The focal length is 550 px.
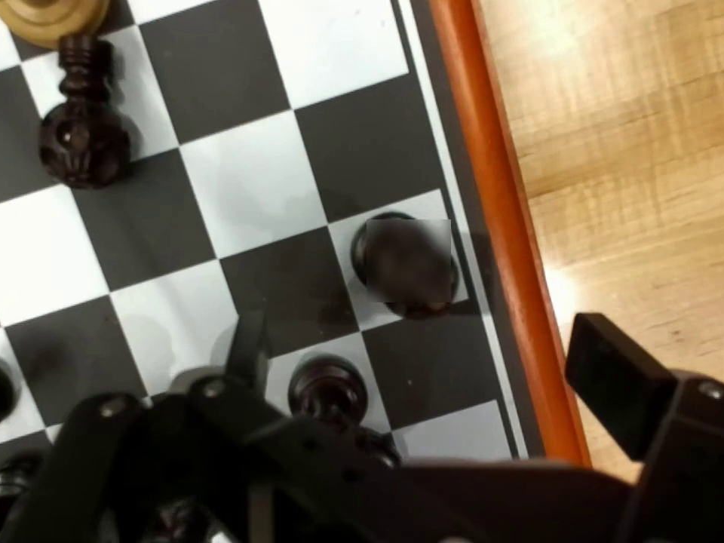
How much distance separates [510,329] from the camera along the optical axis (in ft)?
0.654

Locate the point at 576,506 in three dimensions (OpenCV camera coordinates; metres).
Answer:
(0.033, 0.036, 0.088)

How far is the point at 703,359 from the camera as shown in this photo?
229 mm

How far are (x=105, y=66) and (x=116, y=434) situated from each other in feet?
0.389

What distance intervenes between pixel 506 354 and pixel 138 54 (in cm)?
16.0

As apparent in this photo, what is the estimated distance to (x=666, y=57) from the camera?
207mm

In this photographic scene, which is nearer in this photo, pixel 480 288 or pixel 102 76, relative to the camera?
pixel 102 76

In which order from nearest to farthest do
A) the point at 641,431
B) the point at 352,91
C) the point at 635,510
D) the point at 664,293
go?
the point at 635,510 < the point at 641,431 < the point at 352,91 < the point at 664,293

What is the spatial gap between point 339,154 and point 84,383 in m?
0.120

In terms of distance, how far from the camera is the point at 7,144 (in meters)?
0.173

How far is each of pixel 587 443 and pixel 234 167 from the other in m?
0.166

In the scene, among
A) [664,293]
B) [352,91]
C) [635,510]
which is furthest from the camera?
[664,293]

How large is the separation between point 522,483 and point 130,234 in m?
0.146

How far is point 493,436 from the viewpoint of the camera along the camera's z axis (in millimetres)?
206

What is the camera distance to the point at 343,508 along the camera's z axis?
0.077 metres

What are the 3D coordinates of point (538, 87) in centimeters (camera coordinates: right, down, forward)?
(6.3, -6.6, 20.4)

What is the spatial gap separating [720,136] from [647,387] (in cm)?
13.1

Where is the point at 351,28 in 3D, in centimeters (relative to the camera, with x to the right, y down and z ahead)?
(-0.3, -7.8, 17.7)

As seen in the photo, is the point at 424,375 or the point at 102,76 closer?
the point at 102,76

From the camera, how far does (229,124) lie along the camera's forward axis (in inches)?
7.05

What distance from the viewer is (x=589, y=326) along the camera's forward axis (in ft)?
0.506

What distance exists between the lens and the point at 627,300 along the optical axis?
221 millimetres
